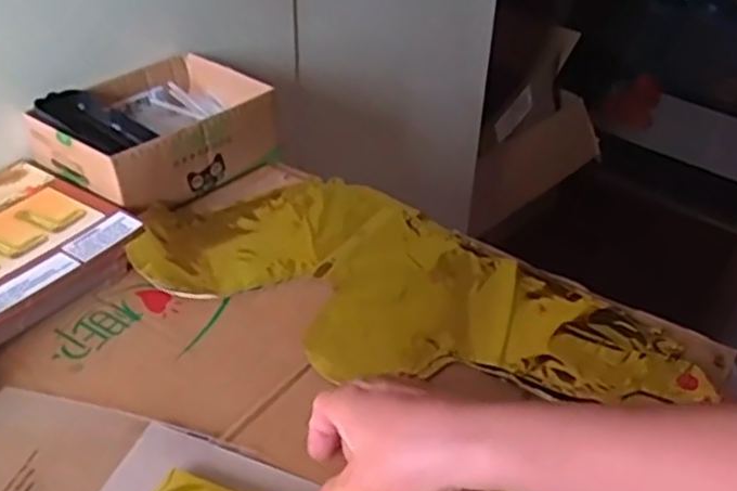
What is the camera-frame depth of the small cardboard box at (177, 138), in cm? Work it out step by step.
Opposite edges: (45, 169), (273, 89)
Real size across the line of sight ~ 21.9 cm
Size in pixels = sqrt((273 - 45)**2 + (169 - 89)**2) = 242 px
Focal length ~ 780 px
Depth = focal length * real size / size in pixels = 780 * 21.9 / 242 = 70.6 cm
